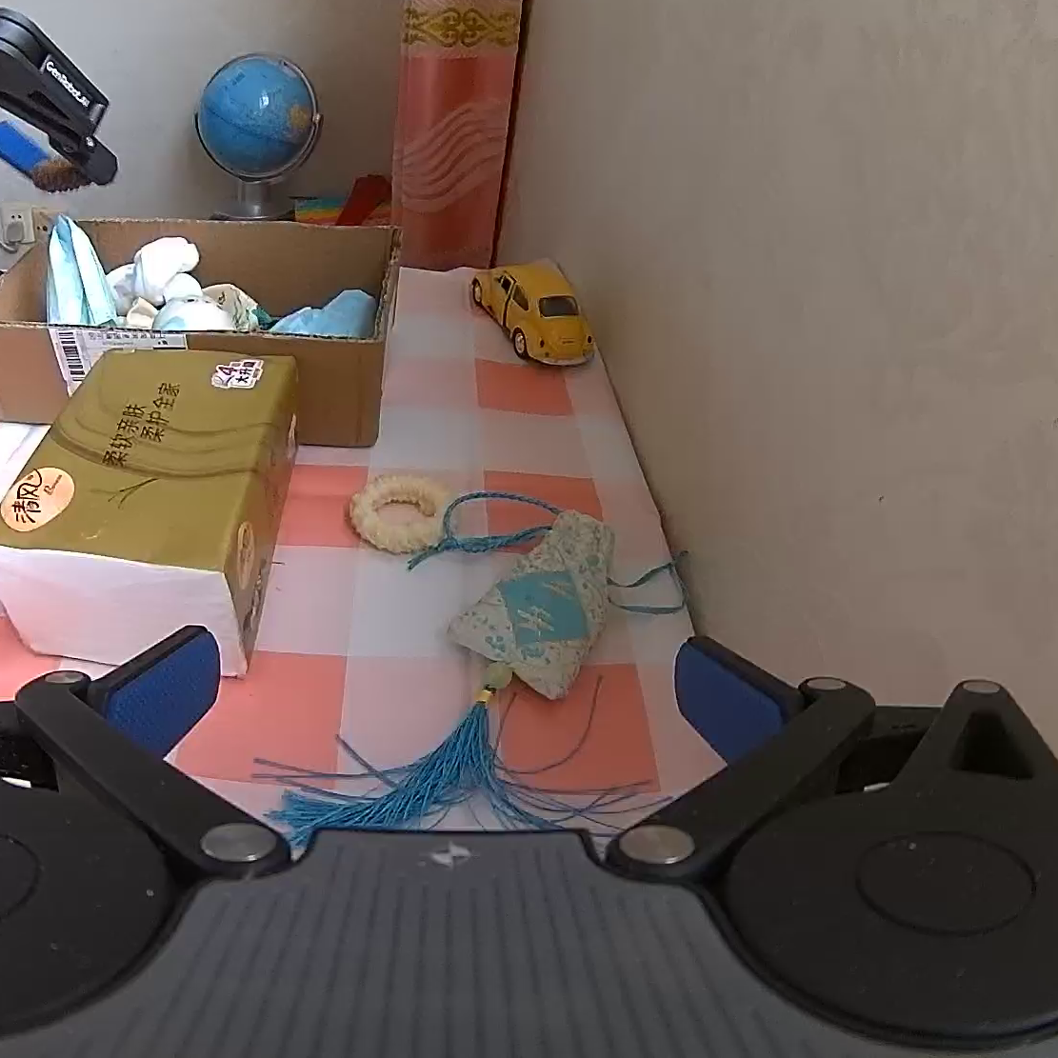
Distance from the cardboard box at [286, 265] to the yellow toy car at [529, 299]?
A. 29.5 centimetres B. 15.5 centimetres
B
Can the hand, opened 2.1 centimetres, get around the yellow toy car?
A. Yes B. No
B
